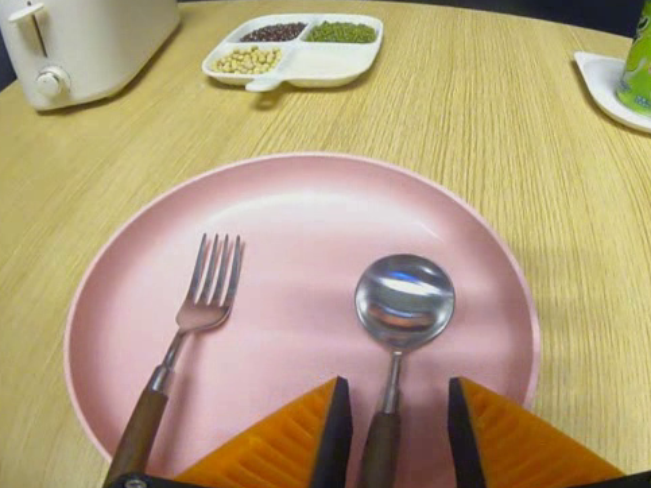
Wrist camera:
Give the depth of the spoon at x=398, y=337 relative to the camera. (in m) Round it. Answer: 0.18 m
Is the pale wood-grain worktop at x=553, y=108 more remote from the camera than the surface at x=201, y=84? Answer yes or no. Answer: no
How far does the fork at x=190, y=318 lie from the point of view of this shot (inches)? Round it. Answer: 8 in
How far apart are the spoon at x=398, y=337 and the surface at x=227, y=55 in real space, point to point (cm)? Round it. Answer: 33 cm
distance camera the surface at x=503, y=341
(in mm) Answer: 169 mm
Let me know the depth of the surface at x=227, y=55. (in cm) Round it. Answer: 36 cm
